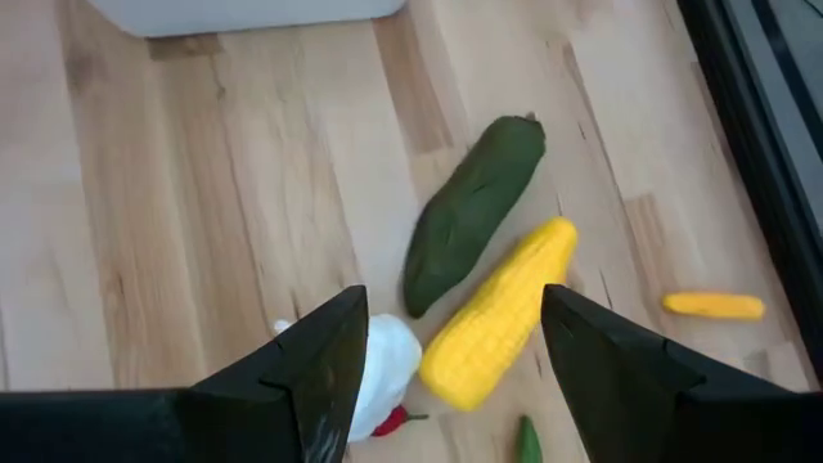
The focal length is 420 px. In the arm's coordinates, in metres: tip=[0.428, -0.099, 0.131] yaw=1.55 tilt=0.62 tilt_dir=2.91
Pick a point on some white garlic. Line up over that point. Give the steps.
White garlic: at (383, 367)
Going straight down, the gripper lands at: (409, 321)
Gap right in the picture ≈ -0.013 m
Gap up in the picture ≈ -0.021 m
Picture right, in the arm's axes = (cos(yaw), sin(yaw)) = (cos(1.55), sin(1.55)) = (0.021, 1.000)
Picture up, in the arm's axes = (-sin(yaw), cos(yaw)) = (-1.000, 0.021)
Move = gap right × picture right + gap up × picture up = -0.013 × (0.021, 1.000) + (-0.021) × (-1.000, 0.021) = (0.021, -0.013) m
New position = tip + move = (0.428, -0.099) + (0.021, -0.013) = (0.449, -0.112) m
Length of the move = √(0.021² + (-0.013)²) = 0.025 m
Already lined up (within 0.02 m)? 0.025 ≥ 0.02, so no
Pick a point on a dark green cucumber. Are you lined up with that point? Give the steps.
Dark green cucumber: at (475, 212)
Going straight down, the gripper lands at: (409, 321)
Gap right in the picture ≈ 0.035 m
Gap up in the picture ≈ 0.056 m
Picture right, in the arm's axes = (cos(yaw), sin(yaw)) = (cos(1.55), sin(1.55)) = (0.021, 1.000)
Picture up, in the arm's axes = (-sin(yaw), cos(yaw)) = (-1.000, 0.021)
Move = gap right × picture right + gap up × picture up = 0.035 × (0.021, 1.000) + 0.056 × (-1.000, 0.021) = (-0.055, 0.036) m
New position = tip + move = (0.428, -0.099) + (-0.055, 0.036) = (0.373, -0.063) m
Length of the move = √((-0.055)² + 0.036²) = 0.066 m
Lined up (within 0.02 m)? 0.066 ≥ 0.02, so no
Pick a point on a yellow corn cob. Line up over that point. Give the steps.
Yellow corn cob: at (500, 315)
Going straight down, the gripper lands at: (409, 321)
Gap right in the picture ≈ 0.047 m
Gap up in the picture ≈ 0.003 m
Picture right, in the arm's axes = (cos(yaw), sin(yaw)) = (cos(1.55), sin(1.55)) = (0.021, 1.000)
Picture up, in the arm's axes = (-sin(yaw), cos(yaw)) = (-1.000, 0.021)
Move = gap right × picture right + gap up × picture up = 0.047 × (0.021, 1.000) + 0.003 × (-1.000, 0.021) = (-0.002, 0.047) m
New position = tip + move = (0.428, -0.099) + (-0.002, 0.047) = (0.426, -0.052) m
Length of the move = √((-0.002)² + 0.047²) = 0.047 m
Already lined up (within 0.02 m)? 0.047 ≥ 0.02, so no
